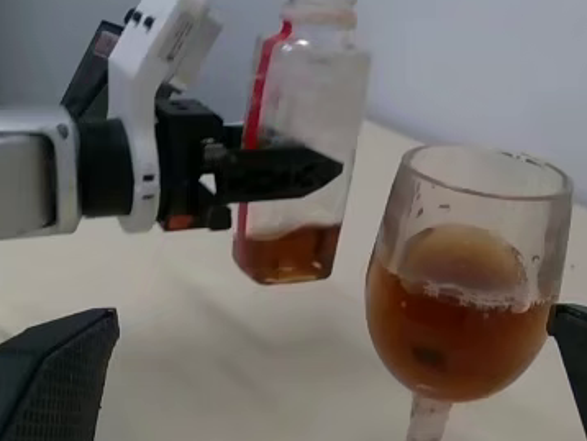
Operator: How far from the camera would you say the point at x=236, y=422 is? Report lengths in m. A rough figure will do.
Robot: 0.35 metres
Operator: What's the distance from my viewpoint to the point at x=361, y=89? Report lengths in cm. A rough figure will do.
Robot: 34 centimetres
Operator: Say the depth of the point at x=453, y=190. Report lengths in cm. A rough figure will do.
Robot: 21 centimetres
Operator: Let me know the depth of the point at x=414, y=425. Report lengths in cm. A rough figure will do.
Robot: 26 centimetres
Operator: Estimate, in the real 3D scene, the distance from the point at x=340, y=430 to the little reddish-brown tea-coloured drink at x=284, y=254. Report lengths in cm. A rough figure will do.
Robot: 10 centimetres
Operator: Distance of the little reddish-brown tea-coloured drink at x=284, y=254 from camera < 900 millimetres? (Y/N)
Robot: Y
